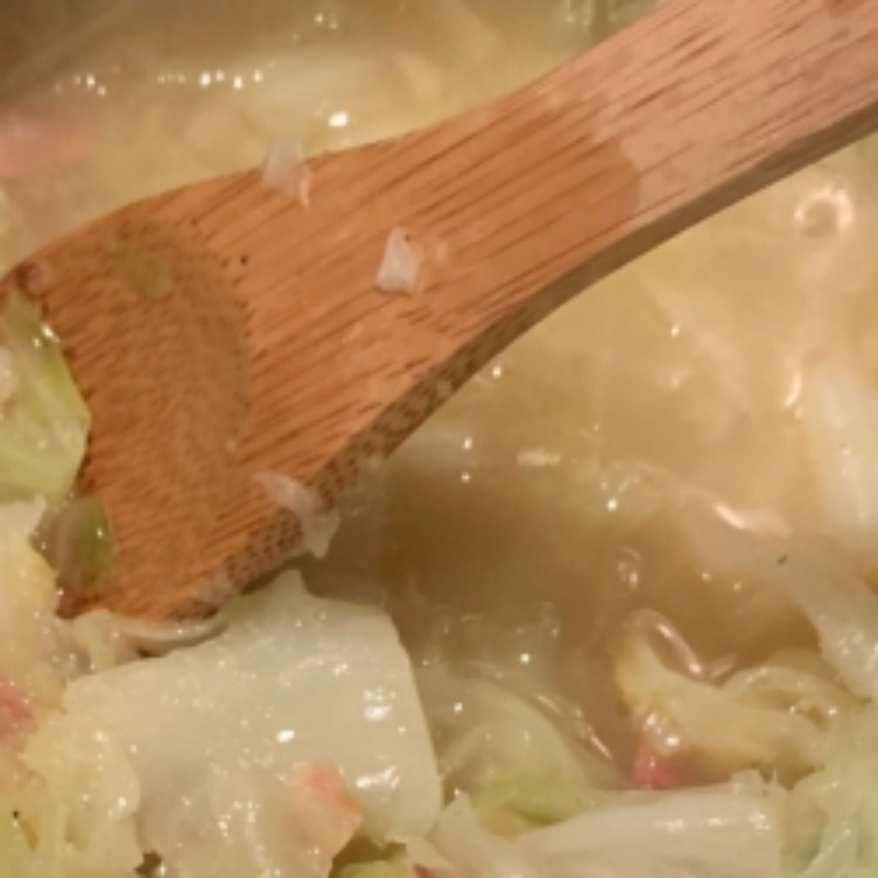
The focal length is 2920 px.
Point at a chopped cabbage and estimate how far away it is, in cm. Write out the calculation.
Location: (271, 715)
Edge pixels: (75, 718), (421, 711)
Apparent span = √((421 − 75)² + (718 − 711)²) = 346 px
Physical span ≈ 4.0 cm
Depth = focal length × physical span / apparent span = 2920 × 4.0 / 346 = 33.8 cm
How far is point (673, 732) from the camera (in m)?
0.353
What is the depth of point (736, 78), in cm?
30.2
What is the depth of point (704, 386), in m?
0.375
